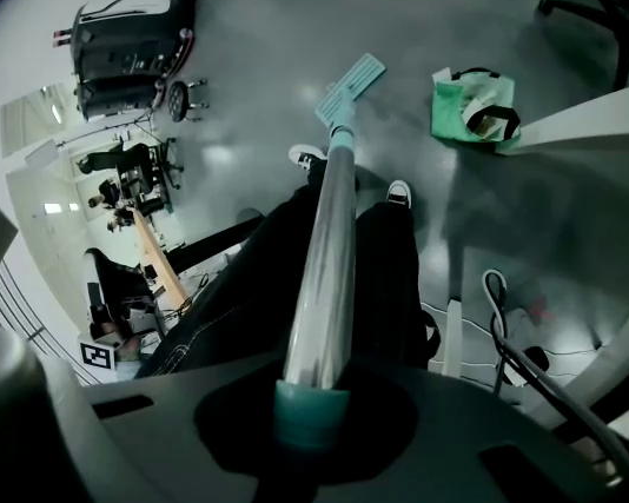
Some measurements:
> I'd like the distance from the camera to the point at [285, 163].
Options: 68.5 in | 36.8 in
36.8 in
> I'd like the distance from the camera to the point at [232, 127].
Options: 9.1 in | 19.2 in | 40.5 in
40.5 in
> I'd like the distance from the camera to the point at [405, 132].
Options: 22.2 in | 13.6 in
22.2 in
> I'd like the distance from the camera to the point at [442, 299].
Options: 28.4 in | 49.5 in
28.4 in
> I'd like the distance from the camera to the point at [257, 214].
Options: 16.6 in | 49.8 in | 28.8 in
49.8 in
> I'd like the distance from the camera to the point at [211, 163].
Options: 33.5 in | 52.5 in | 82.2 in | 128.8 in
52.5 in
